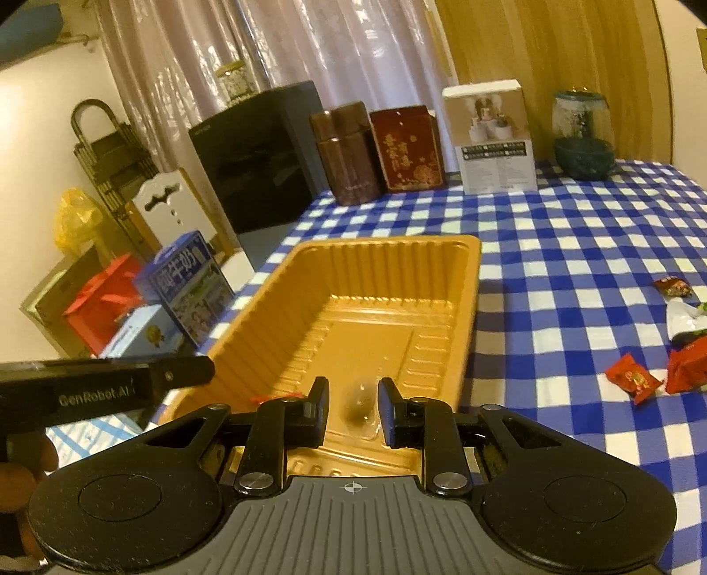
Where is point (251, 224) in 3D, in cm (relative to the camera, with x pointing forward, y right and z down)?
(96.4, -30.9, -25.1)

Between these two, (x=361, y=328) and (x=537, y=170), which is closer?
(x=361, y=328)

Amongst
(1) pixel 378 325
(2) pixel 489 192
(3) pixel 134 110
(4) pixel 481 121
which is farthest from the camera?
(3) pixel 134 110

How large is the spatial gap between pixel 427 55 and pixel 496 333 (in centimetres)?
138.9

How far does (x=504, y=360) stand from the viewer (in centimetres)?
26.4

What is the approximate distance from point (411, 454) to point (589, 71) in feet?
2.417

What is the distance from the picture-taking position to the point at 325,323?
0.372 m

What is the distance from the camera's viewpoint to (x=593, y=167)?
0.434m

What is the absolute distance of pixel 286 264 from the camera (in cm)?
36.6

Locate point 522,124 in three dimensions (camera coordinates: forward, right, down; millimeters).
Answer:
(417, 272, -289)

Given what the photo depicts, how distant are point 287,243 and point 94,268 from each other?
1131mm

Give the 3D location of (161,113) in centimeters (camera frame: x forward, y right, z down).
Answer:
(153.0, -117.6, -118.5)

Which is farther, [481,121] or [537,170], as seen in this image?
[537,170]

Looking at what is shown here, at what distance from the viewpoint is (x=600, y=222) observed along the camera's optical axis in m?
0.364

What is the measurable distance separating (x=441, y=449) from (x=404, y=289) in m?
0.301

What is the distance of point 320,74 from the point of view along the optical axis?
4.162 ft

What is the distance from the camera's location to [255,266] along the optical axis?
106.7cm

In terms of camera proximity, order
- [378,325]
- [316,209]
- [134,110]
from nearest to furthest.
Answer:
[378,325] < [316,209] < [134,110]

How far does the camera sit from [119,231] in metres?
1.575

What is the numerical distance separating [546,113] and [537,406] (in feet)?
1.945

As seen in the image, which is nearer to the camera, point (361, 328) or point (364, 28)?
point (361, 328)

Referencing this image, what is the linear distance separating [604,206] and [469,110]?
0.265 metres

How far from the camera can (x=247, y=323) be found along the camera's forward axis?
1.007 ft
